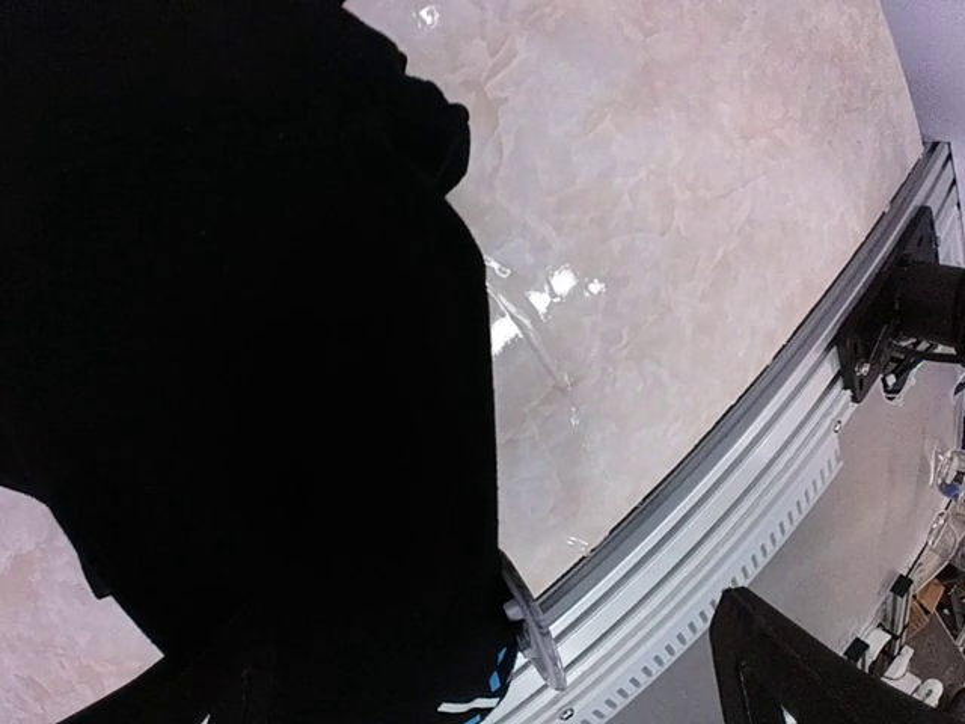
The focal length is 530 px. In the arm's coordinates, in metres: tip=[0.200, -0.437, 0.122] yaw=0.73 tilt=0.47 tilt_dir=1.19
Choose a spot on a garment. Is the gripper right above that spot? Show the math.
Garment: at (246, 368)
Where the gripper would land: (357, 435)
Offset right in the image: about -0.039 m
Offset up in the image: about 0.033 m
Image right, in the arm's axes = (cos(yaw), sin(yaw)) = (cos(0.73), sin(0.73)) = (0.745, 0.667)
Image up, in the arm's axes = (-sin(yaw), cos(yaw)) = (-0.667, 0.745)
Move = offset right * image right + offset up * image up = -0.039 * (0.745, 0.667) + 0.033 * (-0.667, 0.745) = (-0.051, -0.001) m
New position = tip + move = (0.200, -0.437) + (-0.051, -0.001) = (0.149, -0.438) m
Length of the move = sqrt((-0.051)^2 + (-0.001)^2) = 0.051 m
Lined up (within 0.02 m)? 0.051 >= 0.02, so no
